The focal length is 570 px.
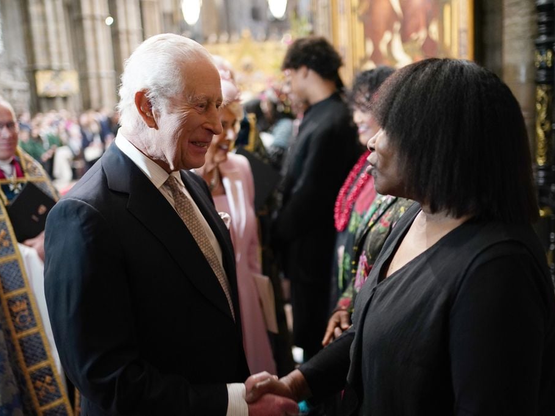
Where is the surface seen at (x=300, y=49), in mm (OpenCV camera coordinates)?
(143, -974, 3487)

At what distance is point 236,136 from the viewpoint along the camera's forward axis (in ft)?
11.0

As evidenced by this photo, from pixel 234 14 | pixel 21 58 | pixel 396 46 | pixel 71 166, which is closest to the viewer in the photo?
pixel 396 46

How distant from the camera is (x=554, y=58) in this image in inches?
166

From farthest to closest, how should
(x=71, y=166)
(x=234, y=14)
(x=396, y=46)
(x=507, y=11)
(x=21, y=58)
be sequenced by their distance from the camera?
(x=234, y=14), (x=21, y=58), (x=71, y=166), (x=396, y=46), (x=507, y=11)

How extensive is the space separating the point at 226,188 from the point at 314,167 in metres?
0.73

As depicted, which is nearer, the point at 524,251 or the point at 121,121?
the point at 524,251

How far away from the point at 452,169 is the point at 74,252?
898 millimetres

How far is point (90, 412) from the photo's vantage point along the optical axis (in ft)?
5.14

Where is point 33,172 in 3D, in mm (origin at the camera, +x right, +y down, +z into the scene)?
(-1367, -200, 3199)

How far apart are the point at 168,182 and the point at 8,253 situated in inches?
61.8

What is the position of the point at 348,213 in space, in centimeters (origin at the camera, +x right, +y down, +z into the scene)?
(34, 2, 271)

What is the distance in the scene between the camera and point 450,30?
4.94 m

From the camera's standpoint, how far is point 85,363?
141 centimetres

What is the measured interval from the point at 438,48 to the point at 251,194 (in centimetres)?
314

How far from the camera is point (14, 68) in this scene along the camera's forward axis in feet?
70.3

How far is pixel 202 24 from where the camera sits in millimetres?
41409

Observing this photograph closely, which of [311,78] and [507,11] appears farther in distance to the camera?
[507,11]

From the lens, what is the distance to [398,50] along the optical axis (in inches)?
252

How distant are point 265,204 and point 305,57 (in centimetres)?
95

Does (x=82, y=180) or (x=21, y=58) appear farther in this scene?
(x=21, y=58)

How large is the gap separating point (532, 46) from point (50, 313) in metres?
4.18

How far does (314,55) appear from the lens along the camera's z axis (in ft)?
11.4
